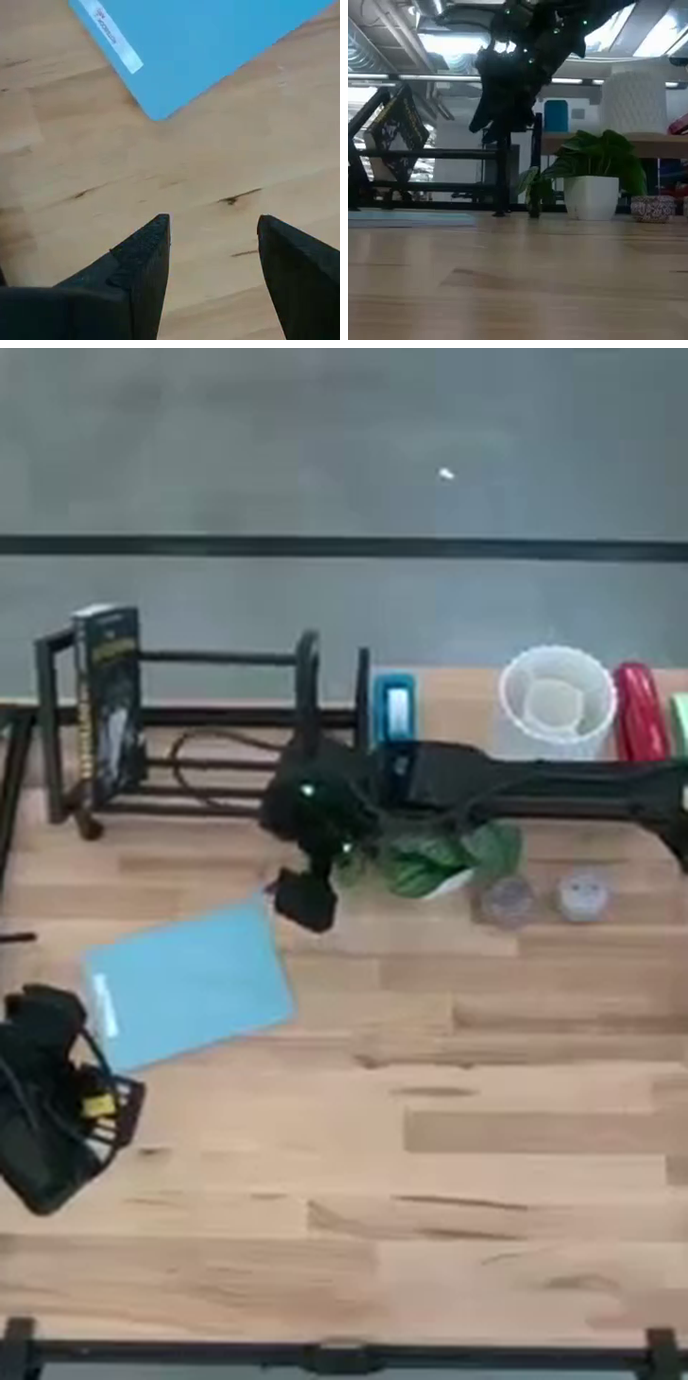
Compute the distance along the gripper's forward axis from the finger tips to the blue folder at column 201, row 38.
17.0 cm
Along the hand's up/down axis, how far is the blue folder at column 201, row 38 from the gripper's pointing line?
up: 7.3 cm
